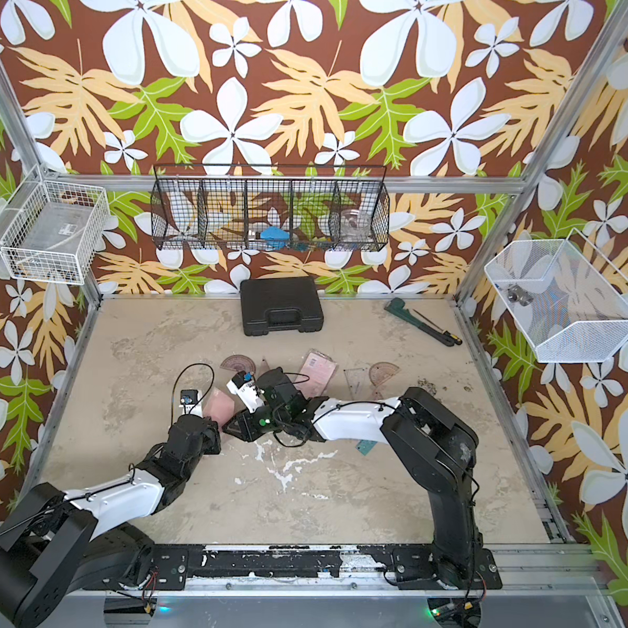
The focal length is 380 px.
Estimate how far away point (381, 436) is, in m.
0.539
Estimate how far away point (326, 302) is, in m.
1.226
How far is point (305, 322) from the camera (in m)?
1.105
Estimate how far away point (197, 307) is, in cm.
121.3
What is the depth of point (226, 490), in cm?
86.4
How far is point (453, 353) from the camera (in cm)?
110.5
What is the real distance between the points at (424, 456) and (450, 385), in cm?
60.2
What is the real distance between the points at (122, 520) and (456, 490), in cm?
47.1
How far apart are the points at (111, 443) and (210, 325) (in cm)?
42.4
